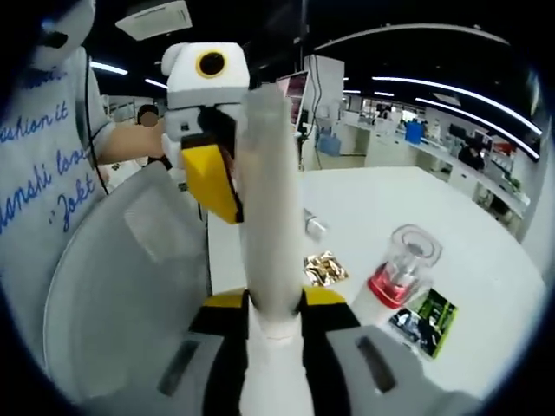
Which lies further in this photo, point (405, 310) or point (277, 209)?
point (405, 310)

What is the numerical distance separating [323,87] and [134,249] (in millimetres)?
4590

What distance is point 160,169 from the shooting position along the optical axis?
28.9 centimetres

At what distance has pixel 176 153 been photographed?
10.4cm

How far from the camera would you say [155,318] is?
0.149 metres

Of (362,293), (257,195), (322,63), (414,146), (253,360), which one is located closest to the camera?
(257,195)

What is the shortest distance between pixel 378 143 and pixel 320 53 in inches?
115.57

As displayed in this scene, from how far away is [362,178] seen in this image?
621mm

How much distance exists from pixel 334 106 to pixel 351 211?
3.920 meters

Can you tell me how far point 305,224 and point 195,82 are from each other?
0.996 ft

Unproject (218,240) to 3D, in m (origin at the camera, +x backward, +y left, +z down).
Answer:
(-0.336, 0.111, 0.064)

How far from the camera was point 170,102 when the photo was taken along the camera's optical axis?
122 millimetres

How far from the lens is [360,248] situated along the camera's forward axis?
1.041 feet

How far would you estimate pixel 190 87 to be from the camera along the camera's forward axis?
0.395 feet

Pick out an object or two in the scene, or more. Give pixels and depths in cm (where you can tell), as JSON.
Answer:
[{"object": "white tube", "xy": [267, 225], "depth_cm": 7.3}, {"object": "clear-capped bottle", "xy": [397, 276]}, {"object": "white bench", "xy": [416, 208], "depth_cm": 44.6}]

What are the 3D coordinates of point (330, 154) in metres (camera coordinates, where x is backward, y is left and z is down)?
(-3.415, -1.098, -1.050)

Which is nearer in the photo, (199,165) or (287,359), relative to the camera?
(199,165)

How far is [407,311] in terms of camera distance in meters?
0.185
